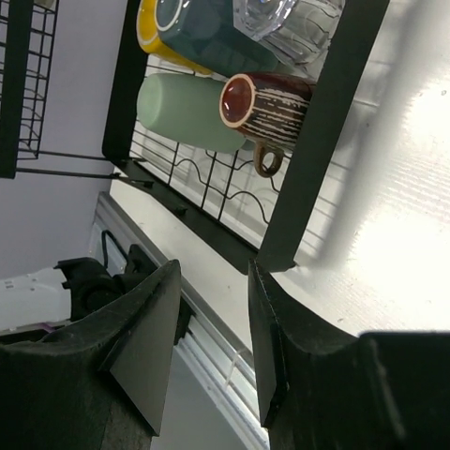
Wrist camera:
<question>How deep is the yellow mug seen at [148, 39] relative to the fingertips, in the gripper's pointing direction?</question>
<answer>approx. 32.6 centimeters</answer>
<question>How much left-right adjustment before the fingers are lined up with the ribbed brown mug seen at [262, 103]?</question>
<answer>right by 3.2 centimeters</answer>
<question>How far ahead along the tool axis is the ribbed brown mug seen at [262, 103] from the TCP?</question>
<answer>approx. 16.3 centimeters</answer>
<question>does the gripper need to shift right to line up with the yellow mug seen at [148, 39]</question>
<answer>no</answer>
